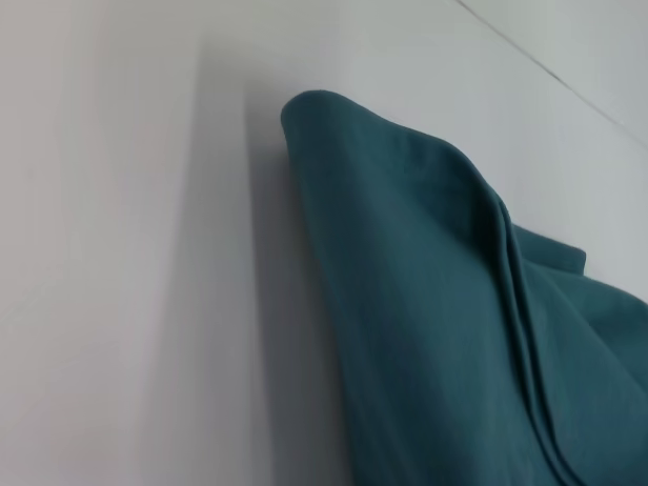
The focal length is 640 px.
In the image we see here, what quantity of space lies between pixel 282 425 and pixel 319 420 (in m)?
0.018

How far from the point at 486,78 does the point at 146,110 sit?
0.244m

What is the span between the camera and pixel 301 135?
241 mm

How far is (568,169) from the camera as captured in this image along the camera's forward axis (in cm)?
44.4

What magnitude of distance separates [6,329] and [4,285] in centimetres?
1.2

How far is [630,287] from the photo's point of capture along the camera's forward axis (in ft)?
1.545

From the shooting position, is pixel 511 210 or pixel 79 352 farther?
pixel 511 210

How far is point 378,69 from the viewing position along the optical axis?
31.3 centimetres

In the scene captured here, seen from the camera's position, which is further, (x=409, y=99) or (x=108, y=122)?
(x=409, y=99)

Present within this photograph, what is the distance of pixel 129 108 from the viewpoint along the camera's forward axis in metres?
0.208

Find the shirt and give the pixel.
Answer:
(457, 327)

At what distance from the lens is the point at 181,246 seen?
0.687 feet

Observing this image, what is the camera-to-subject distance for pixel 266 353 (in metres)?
0.223

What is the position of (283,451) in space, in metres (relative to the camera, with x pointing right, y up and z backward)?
(-0.014, -0.071, -0.218)

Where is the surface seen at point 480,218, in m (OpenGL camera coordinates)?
(0.071, 0.011, -0.292)

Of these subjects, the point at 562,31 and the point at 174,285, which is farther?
the point at 562,31

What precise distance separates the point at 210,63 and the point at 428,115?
13.7 cm

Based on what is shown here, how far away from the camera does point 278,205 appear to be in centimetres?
24.4
